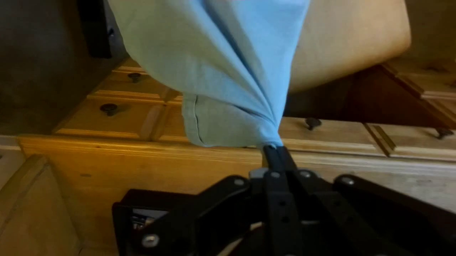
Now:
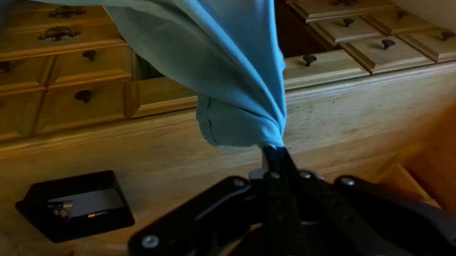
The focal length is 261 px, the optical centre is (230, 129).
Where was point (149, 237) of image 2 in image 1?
on the gripper
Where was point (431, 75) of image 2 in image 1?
out of view
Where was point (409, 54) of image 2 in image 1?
out of view
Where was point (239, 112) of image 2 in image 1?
moved
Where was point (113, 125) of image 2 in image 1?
[230, 149]
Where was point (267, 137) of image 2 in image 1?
moved
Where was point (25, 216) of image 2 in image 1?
[114, 220]
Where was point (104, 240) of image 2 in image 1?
out of view
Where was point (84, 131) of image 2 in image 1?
[201, 148]
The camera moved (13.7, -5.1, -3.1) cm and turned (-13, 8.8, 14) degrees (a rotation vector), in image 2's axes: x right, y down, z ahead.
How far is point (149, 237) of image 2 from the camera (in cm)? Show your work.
Same point in image 1: it moves with the camera, so can't triangulate
Depth by eye ≈ 8.6 cm
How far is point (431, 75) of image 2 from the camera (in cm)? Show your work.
Same point in image 1: out of view, so can't triangulate
Depth by eye ≈ 60.1 cm
